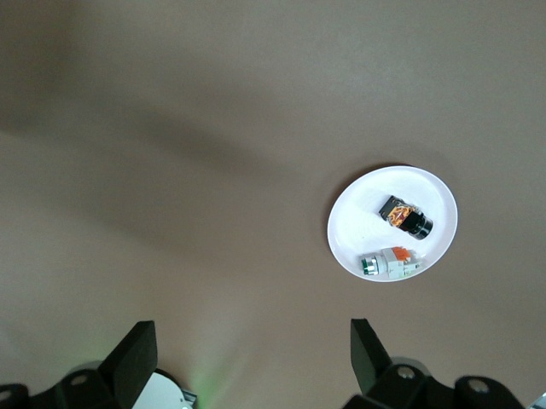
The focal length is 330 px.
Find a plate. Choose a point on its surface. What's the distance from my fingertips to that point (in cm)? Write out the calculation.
Where the fingertips would meet: at (253, 325), depth ≈ 16.4 cm
Plate: at (359, 232), depth ≈ 49.2 cm
Ahead = object depth - fingertip depth = 49.2 - 16.4 = 32.8 cm
Right of the fingertips ≈ 13.7 cm
Down from the fingertips ≈ -2.1 cm
Total distance = √(ahead² + right² + down²) = √(32.8² + 13.7² + (-2.1)²) = 35.6 cm
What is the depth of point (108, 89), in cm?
42.7
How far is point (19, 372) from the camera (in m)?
0.632
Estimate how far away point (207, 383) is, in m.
0.629
